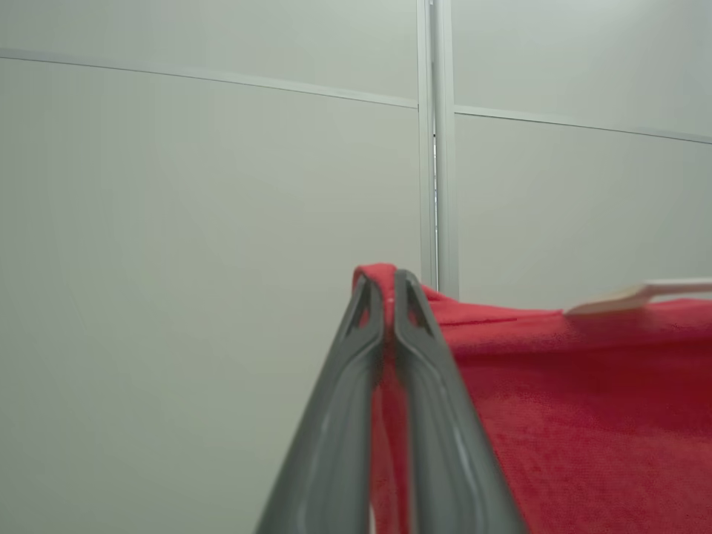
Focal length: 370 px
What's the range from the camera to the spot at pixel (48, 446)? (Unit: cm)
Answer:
52.1cm.
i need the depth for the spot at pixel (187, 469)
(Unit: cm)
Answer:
53.6cm.
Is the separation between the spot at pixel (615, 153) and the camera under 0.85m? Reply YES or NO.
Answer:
YES.
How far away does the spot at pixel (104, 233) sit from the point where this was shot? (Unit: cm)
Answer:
55.1cm.
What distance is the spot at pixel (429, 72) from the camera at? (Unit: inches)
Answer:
24.2in.
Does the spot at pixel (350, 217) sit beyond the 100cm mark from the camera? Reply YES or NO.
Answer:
NO.
